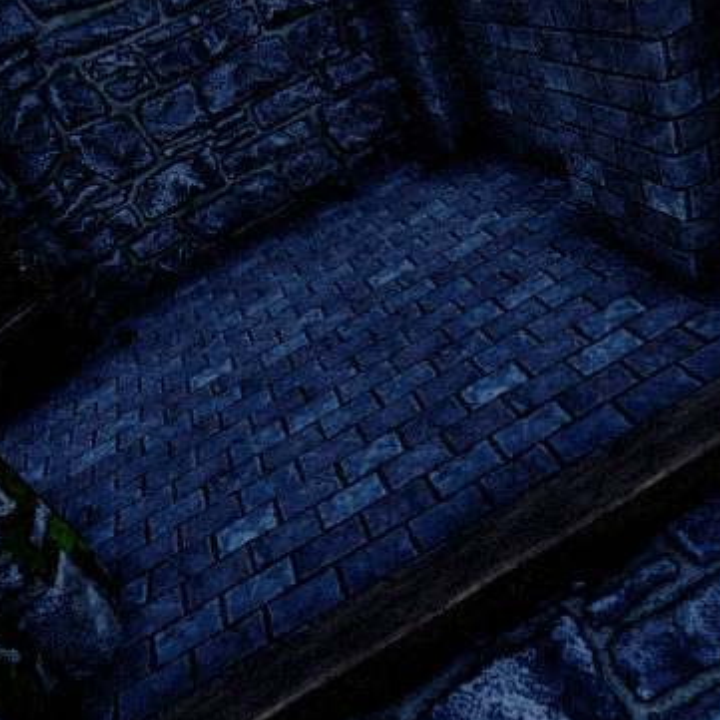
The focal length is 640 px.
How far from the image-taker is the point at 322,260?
5222 mm

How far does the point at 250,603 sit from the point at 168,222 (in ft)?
12.2

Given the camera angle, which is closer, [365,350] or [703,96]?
[703,96]

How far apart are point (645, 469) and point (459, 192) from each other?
3.05 meters

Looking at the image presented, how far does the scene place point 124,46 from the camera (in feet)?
15.8

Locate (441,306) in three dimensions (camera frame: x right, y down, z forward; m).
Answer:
(0.52, -0.37, 4.16)

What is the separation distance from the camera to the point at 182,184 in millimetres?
5538

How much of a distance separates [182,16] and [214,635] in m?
4.46

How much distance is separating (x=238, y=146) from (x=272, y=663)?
13.9ft

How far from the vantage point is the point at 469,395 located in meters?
3.50

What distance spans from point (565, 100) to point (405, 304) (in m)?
1.61

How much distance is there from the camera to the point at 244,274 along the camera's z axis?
220 inches

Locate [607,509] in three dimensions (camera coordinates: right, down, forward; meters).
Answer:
(0.99, 0.58, 2.71)

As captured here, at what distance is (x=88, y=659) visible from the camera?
3.11 meters

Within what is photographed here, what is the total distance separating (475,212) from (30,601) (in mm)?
3742

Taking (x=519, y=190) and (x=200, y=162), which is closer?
(x=519, y=190)

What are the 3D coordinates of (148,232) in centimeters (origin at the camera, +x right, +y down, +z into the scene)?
(-194, -119, 567)

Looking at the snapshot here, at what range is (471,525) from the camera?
2.95 metres

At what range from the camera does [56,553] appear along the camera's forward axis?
9.97 ft

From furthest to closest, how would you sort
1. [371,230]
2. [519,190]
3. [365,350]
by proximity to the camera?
[371,230]
[519,190]
[365,350]

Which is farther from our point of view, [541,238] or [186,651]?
[541,238]

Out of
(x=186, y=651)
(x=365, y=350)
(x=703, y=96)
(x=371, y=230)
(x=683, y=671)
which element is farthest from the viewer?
(x=371, y=230)

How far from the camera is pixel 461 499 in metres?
3.07
